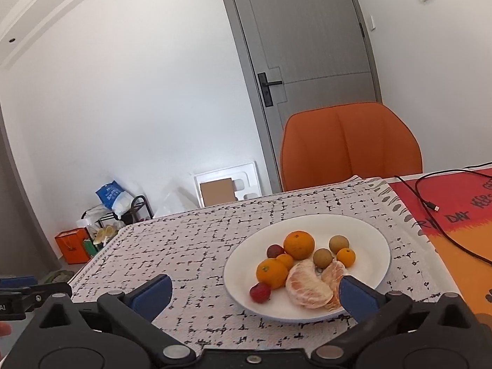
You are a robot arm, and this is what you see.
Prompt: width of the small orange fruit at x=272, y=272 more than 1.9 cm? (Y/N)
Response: Y

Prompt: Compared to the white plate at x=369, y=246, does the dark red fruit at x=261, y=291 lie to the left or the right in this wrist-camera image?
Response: left

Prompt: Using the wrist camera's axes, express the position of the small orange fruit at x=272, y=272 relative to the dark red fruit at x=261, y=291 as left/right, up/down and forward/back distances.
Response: right by 1 cm, up by 2 cm and forward by 1 cm

